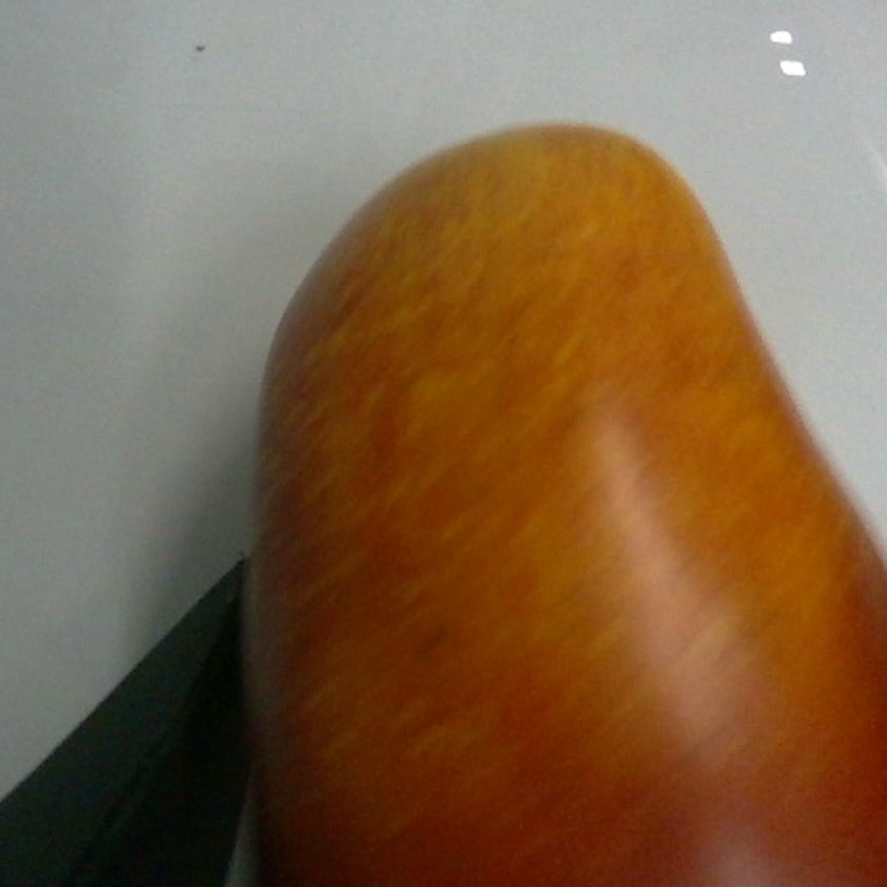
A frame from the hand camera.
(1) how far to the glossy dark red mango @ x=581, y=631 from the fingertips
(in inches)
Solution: 1.7
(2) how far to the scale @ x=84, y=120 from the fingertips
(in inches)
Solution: 4.3
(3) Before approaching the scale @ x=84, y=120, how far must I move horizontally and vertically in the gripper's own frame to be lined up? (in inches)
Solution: 2.9 to the left, then 1.6 up
